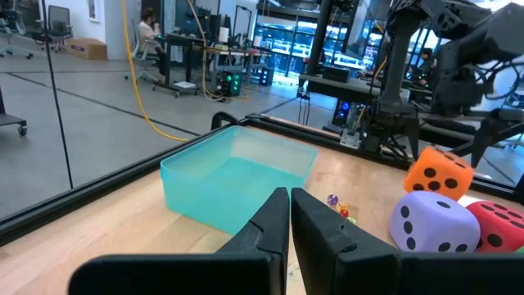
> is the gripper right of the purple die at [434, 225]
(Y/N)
N
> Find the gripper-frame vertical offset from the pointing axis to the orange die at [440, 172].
12 cm down
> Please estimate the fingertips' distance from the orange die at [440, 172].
Roughly 40 cm
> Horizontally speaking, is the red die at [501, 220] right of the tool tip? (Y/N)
Y
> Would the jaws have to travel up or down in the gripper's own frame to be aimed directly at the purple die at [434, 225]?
Down
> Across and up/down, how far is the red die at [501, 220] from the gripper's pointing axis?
29 cm right and 14 cm down
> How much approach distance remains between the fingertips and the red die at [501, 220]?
Roughly 19 cm
